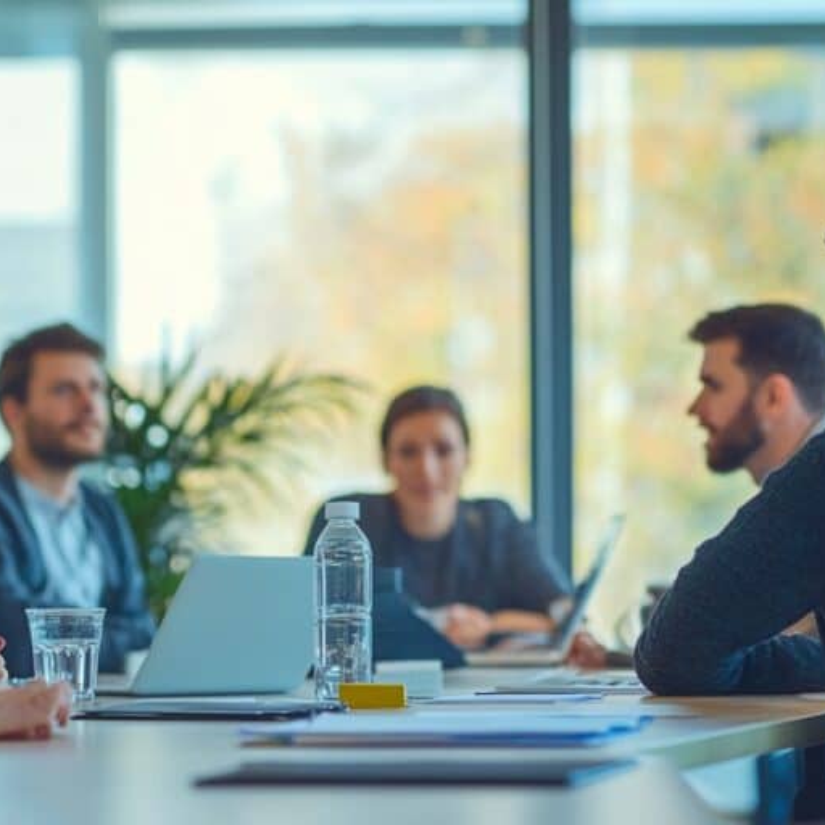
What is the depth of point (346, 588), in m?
4.054
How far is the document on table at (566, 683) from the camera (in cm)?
411.3
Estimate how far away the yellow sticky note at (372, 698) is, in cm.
344.3
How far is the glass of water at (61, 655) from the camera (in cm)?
384.0
